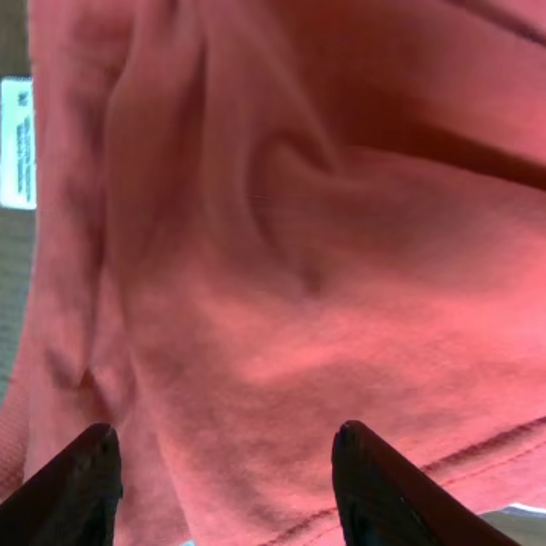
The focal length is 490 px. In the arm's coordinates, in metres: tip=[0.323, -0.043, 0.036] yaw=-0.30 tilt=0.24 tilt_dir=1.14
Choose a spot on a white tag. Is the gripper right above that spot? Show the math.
White tag: at (15, 140)
Where the gripper would land: (219, 373)
Gap right in the picture ≈ -0.052 m
Gap up in the picture ≈ 0.060 m
Picture right, in the arm's axes = (cos(yaw), sin(yaw)) = (cos(-0.30), sin(-0.30)) = (0.955, -0.296)
Picture up, in the arm's axes = (-sin(yaw), cos(yaw)) = (0.296, 0.955)
Move = gap right × picture right + gap up × picture up = -0.052 × (0.955, -0.296) + 0.060 × (0.296, 0.955) = (-0.032, 0.073) m
Goal = tip + move = (0.323, -0.043) + (-0.032, 0.073) = (0.291, 0.030) m
Length of the move = √((-0.032)² + 0.073²) = 0.080 m
Lined up (within 0.02 m)? 0.080 ≥ 0.02, so no
